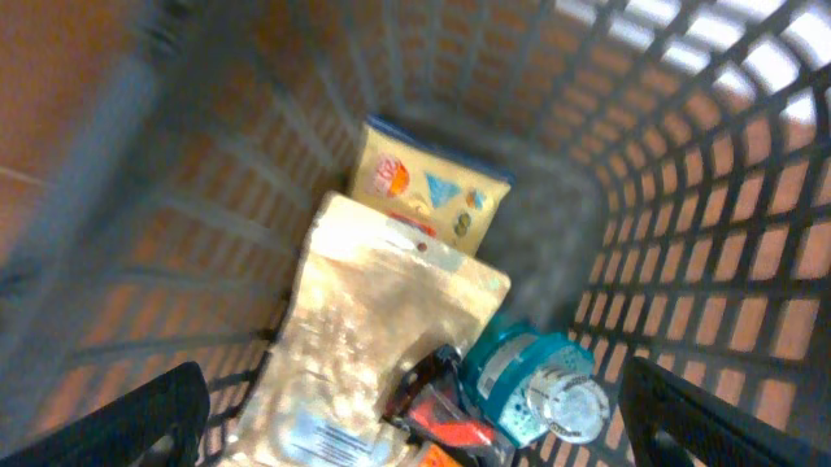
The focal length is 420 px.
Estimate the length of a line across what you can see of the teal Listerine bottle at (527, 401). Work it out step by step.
Real size: about 7.7 cm
Endpoints: (505, 434), (569, 341)
Size in pixels = sqrt((569 - 505)^2 + (434 - 341)^2) = 113 px
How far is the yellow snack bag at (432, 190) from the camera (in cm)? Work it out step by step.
Real size: about 12.7 cm
Endpoints: (360, 158), (492, 216)
Size in pixels = sqrt((492 - 360)^2 + (216 - 158)^2) = 144 px
Depth = focal length * real size / size in pixels = 420 * 12.7 / 144 = 37.0 cm
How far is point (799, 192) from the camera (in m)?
0.196
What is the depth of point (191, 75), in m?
0.171
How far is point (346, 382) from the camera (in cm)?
31.9
